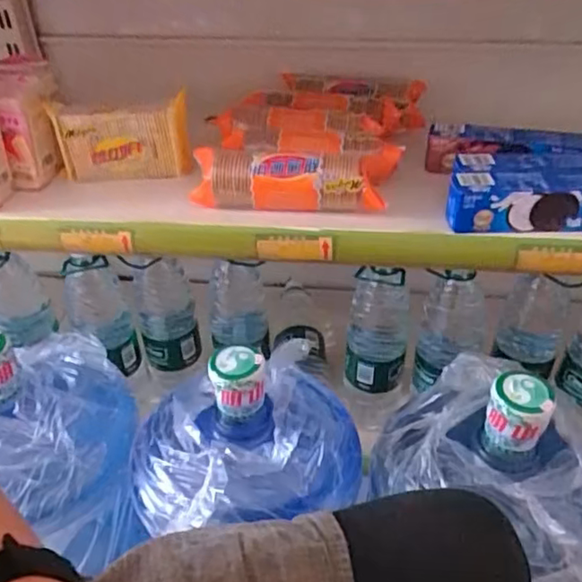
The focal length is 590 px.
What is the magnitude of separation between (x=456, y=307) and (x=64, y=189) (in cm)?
55.1

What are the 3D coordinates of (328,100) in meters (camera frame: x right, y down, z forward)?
(0.052, -0.262, 0.814)

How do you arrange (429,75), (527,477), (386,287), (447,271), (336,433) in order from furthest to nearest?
(429,75) > (386,287) > (447,271) > (336,433) > (527,477)

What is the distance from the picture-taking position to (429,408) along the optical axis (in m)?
0.680

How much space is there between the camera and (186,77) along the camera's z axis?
93.7cm

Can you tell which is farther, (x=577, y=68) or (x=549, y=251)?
(x=577, y=68)

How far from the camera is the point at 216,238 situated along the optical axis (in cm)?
70.6

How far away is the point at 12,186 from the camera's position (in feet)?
2.467

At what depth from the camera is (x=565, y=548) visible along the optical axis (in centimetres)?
56.1

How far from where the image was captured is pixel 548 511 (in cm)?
57.8

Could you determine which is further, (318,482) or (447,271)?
(447,271)

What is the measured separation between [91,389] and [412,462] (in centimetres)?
39.1

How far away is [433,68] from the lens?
94.2 cm

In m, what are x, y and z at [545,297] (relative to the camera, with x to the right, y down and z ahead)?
(0.345, 0.009, 0.804)

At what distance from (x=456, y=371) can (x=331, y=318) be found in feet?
1.384

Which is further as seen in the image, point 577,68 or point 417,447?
point 577,68

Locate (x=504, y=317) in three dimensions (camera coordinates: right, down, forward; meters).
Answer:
(0.306, 0.037, 0.850)

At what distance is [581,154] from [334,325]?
0.534 m

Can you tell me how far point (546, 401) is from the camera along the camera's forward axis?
22.06 inches

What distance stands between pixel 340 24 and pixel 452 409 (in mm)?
519

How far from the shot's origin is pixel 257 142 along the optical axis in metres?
0.754

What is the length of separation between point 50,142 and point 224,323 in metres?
0.348

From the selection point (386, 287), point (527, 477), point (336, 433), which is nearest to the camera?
point (527, 477)
